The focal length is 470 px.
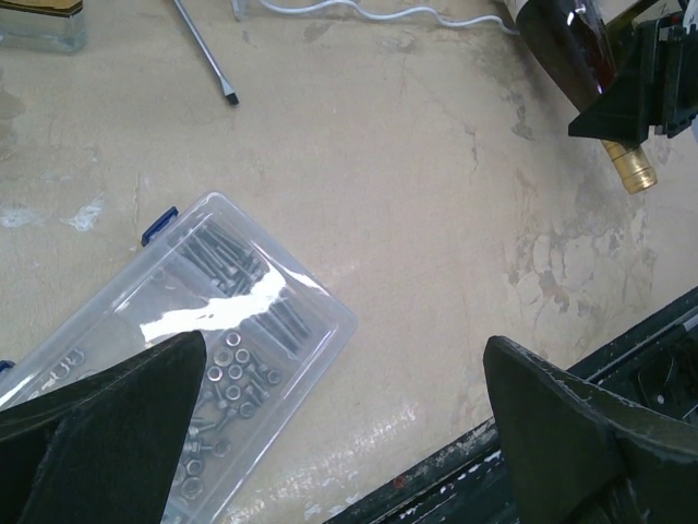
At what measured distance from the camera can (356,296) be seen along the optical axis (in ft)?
1.240

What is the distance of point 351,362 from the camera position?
0.364 meters

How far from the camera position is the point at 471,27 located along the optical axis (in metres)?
0.504

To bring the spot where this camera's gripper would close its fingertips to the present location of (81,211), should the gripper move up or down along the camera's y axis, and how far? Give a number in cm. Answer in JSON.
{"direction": "up", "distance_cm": 5.8}

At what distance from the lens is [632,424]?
0.076 meters

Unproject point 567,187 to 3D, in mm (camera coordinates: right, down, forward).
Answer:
(246, -84, 518)

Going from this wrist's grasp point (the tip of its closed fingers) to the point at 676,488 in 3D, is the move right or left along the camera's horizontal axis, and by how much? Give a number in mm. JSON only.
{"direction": "right", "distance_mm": 42}

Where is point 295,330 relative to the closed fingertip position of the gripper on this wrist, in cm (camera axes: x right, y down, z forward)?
(-3.4, 2.0, 16.7)

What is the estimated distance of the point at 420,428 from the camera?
0.377 m

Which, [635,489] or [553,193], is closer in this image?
[635,489]

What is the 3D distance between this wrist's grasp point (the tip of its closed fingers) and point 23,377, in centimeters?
20.5

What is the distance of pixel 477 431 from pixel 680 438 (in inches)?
14.11

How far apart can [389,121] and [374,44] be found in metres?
0.078

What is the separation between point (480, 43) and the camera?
0.505 m

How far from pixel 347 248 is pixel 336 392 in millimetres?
113

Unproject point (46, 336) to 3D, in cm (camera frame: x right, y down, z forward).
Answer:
(-17.9, 4.4, 28.3)

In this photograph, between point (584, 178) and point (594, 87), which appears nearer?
point (594, 87)

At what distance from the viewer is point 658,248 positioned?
56.9 cm

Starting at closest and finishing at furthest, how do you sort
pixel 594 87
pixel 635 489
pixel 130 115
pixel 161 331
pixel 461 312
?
1. pixel 635 489
2. pixel 161 331
3. pixel 130 115
4. pixel 461 312
5. pixel 594 87

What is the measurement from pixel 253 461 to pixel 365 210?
0.210 metres

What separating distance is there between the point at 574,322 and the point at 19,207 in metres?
0.483

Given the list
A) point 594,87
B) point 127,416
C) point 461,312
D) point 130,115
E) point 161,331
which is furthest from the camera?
point 594,87

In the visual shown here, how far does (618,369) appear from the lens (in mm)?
489

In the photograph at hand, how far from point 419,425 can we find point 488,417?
7.2cm

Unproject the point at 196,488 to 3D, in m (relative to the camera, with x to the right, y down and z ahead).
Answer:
(-0.091, 0.136, 0.284)

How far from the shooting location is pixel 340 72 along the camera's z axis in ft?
1.370
